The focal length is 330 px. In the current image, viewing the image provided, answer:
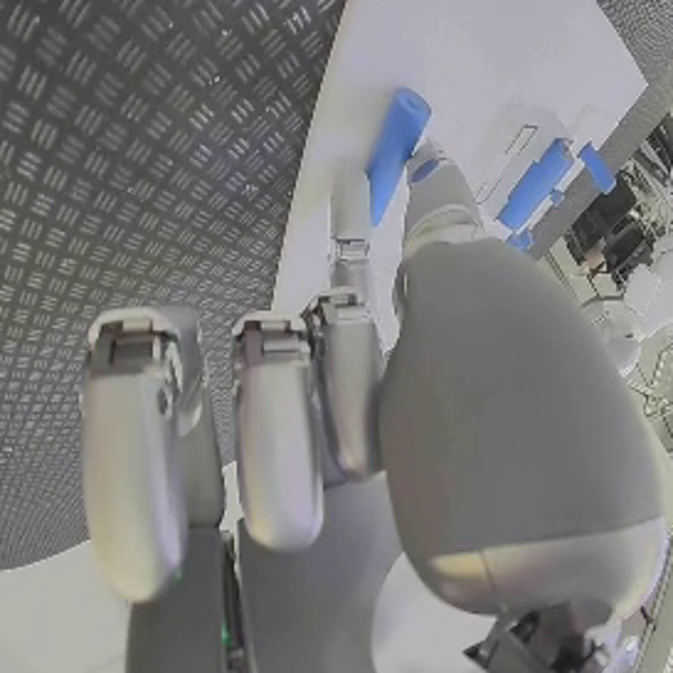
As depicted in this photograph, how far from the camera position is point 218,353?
201 millimetres

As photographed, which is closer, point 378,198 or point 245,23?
point 245,23

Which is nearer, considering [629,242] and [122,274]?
[122,274]

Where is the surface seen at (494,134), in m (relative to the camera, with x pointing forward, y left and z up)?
(0.154, -0.085, 0.089)

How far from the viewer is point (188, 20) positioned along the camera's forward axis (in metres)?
0.063

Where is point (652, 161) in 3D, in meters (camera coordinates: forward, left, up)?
(0.498, -0.745, 0.319)

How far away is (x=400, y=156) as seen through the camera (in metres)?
0.114

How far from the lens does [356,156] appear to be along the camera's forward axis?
0.413 feet

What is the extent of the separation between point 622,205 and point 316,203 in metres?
1.793

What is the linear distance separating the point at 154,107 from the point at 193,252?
0.057 m

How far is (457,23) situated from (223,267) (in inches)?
4.95

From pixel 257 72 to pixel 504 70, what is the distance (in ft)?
0.372

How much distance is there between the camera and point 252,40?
75mm

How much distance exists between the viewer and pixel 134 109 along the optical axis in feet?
0.243

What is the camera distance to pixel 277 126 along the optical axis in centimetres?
10.2

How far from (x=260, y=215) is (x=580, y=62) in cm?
20.3

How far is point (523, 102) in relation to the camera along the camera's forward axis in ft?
0.471

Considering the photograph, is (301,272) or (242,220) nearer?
(242,220)

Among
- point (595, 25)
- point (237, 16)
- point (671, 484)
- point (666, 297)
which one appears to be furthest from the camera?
point (671, 484)

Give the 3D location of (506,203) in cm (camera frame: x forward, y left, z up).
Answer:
(20.0, -11.7, 7.3)

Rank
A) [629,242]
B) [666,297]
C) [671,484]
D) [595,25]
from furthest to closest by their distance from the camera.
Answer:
[629,242], [671,484], [666,297], [595,25]

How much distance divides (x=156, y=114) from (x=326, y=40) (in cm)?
5.3

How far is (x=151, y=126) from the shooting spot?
0.265 feet
